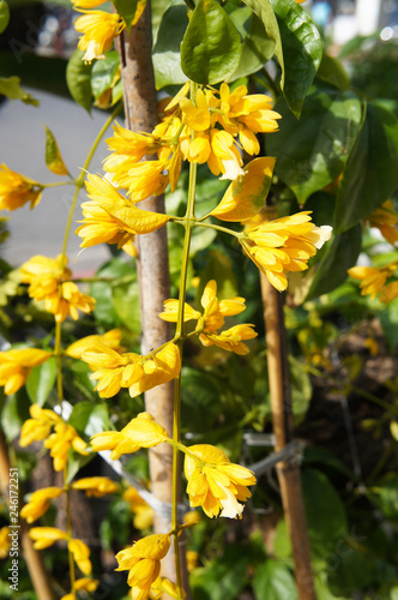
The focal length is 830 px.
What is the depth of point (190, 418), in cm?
82.7
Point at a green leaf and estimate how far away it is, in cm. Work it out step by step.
Location: (315, 141)
Endpoints: (289, 186), (343, 93)
Apparent size = √((343 − 289)² + (186 − 93)²) = 108 px
True size ≈ 8.3 cm
Distance = focal length × true size ÷ apparent size = 830 × 8.3 ÷ 108 = 63.8 cm
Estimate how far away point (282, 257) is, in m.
0.528
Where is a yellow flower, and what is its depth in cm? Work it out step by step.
Location: (132, 369)
Endpoints: (92, 373), (180, 366)
Apparent size = √((180 − 92)² + (373 − 366)²) = 88 px
True size ≈ 5.6 cm
Distance = focal length × true size ÷ apparent size = 830 × 5.6 ÷ 88 = 52.8 cm
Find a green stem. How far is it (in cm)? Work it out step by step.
Location: (83, 177)
Endpoints: (62, 264), (120, 102)
Apparent size = √((120 − 62)² + (264 − 102)²) = 172 px
True size ≈ 14.9 cm
Distance = focal length × true size ÷ apparent size = 830 × 14.9 ÷ 172 = 71.9 cm
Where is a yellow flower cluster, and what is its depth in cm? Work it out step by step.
Location: (191, 139)
Endpoints: (109, 174), (271, 106)
Apparent size = √((271 − 109)² + (174 − 106)²) = 176 px
True size ≈ 11.5 cm
Distance = focal length × true size ÷ apparent size = 830 × 11.5 ÷ 176 = 54.2 cm
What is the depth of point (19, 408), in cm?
85.9
